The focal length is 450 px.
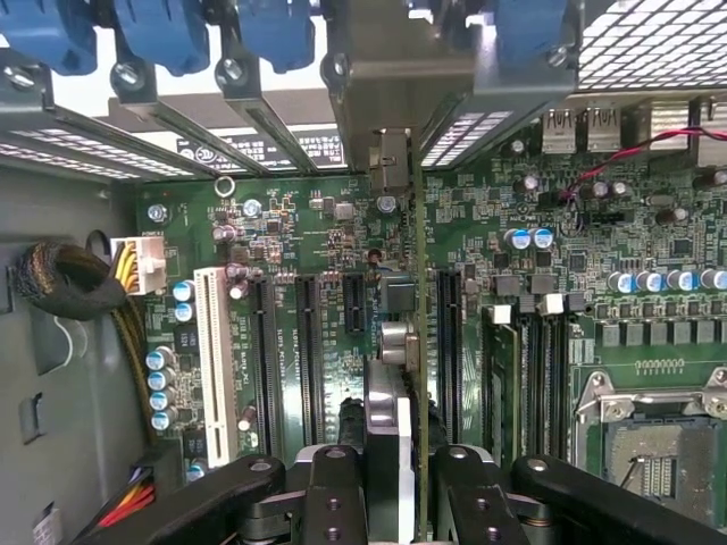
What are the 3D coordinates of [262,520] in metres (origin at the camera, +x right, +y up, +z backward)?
(-0.020, -0.049, -0.090)

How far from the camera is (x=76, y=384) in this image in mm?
165

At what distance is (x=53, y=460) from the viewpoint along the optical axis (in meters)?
0.152

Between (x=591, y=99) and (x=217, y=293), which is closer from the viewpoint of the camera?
(x=591, y=99)

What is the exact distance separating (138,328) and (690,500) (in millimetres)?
262

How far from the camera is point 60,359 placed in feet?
0.507

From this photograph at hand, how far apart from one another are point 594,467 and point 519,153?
0.479 ft

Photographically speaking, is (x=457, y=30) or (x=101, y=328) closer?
(x=457, y=30)

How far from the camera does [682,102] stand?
6.38 inches

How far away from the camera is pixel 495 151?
191 millimetres

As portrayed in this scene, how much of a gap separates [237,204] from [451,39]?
13.2 centimetres

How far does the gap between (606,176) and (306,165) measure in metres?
0.128

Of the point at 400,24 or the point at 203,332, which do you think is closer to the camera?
the point at 400,24

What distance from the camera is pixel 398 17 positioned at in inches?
3.22

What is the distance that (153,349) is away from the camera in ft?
0.657

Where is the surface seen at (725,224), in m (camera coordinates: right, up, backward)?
(0.159, 0.024, -0.194)

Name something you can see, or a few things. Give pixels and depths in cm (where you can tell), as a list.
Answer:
- gpu [398, 329]
- motherboard [308, 226]: 19.5 cm

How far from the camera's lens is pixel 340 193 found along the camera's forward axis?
0.194 m
